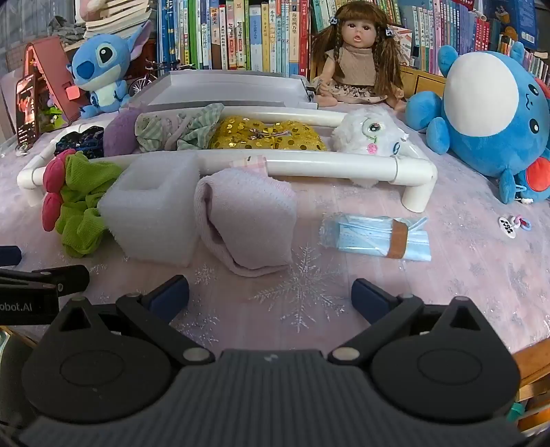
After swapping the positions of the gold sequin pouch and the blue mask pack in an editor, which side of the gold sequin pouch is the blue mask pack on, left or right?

left

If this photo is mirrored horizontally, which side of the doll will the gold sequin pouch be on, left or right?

right

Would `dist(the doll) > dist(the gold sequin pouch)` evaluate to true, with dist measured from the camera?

yes

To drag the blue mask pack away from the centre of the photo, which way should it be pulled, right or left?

right

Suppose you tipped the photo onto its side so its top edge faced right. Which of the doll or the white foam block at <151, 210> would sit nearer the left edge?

the white foam block

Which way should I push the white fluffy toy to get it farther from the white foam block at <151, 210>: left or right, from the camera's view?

right

